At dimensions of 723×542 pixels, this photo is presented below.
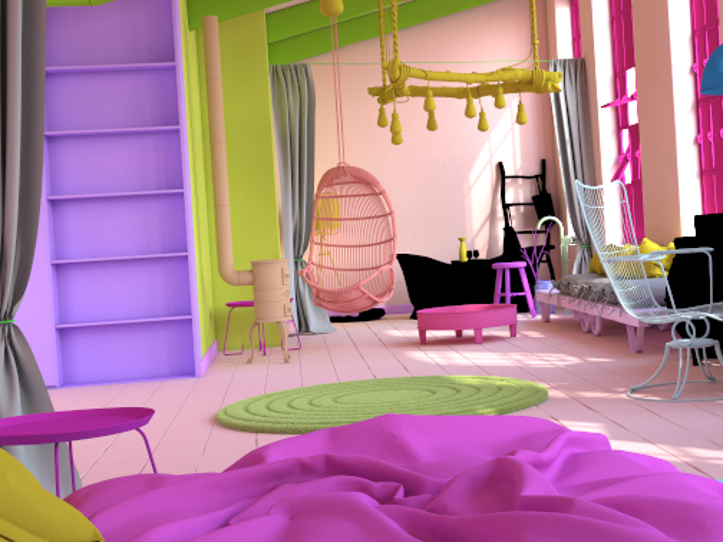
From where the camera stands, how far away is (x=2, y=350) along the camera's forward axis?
5.03m

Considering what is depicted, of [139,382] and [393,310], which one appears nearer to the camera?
[139,382]

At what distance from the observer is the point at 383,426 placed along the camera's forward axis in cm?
354

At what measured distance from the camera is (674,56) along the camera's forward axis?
10.4m

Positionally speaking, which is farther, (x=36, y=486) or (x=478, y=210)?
(x=478, y=210)

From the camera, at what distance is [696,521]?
8.27 feet

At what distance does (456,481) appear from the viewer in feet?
9.49

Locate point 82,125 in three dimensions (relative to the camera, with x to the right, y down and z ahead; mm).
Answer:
(-2071, -1093, 9794)

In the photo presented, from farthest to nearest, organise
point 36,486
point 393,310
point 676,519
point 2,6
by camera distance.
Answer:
1. point 393,310
2. point 2,6
3. point 36,486
4. point 676,519

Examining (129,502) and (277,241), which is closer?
(129,502)

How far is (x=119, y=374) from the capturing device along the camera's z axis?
9.87 meters

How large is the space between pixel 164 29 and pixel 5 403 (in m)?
5.36

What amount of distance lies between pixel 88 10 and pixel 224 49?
216 cm

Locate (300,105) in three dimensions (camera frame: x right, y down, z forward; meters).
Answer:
(-0.62, -1.71, 13.20)

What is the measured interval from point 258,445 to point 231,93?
602 cm

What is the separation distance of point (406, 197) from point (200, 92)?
4014 millimetres

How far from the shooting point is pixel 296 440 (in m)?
3.50

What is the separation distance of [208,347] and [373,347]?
4.55ft

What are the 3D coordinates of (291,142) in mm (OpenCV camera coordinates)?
(-703, -1318, 13174)

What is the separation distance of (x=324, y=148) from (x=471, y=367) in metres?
6.56

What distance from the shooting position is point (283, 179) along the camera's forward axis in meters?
13.2

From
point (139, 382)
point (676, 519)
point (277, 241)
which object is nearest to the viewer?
point (676, 519)

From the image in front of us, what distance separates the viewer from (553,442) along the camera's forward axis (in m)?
3.18
